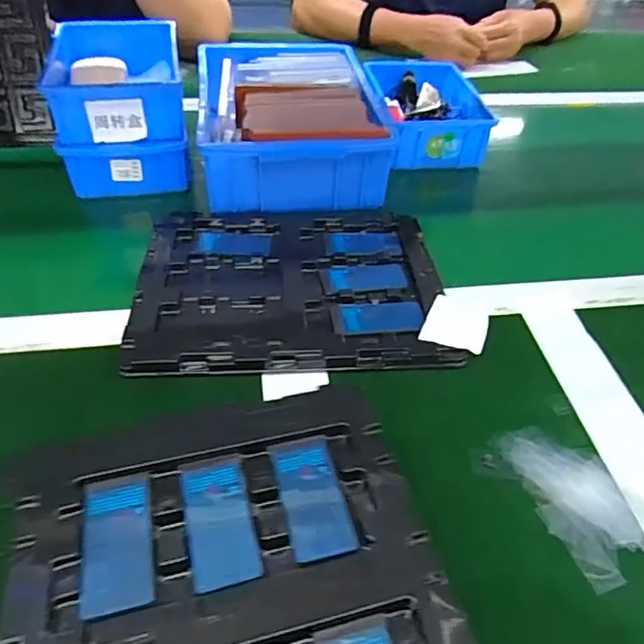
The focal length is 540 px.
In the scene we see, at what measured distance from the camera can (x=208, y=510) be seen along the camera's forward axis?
31.2cm

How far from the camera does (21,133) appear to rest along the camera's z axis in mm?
678

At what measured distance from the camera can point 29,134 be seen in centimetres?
68.5

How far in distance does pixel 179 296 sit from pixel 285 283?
0.095 metres

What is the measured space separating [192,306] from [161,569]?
0.237 meters

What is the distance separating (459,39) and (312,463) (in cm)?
80.4

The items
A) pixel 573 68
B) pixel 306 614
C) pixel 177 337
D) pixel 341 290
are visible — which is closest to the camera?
pixel 306 614

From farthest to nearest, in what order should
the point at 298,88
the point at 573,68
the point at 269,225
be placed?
the point at 573,68 → the point at 298,88 → the point at 269,225

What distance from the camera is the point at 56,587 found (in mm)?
279

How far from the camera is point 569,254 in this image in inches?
42.33

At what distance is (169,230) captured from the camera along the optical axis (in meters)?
0.542

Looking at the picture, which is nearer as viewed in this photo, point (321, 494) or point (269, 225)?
point (321, 494)

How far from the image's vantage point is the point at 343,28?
3.173 ft

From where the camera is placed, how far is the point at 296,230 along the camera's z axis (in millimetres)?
563

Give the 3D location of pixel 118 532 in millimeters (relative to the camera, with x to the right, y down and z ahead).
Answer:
(-112, 116, 299)

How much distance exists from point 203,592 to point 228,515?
0.042 meters

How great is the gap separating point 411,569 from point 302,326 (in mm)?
219

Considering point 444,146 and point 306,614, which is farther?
point 444,146

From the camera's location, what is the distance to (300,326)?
45.9 cm

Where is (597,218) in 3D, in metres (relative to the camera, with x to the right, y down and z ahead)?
(0.520, -0.195, 1.026)

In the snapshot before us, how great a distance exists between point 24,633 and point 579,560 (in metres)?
0.312

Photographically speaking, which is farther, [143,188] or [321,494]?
[143,188]

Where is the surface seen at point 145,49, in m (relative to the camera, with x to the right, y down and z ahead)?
(-0.215, -0.332, 0.663)
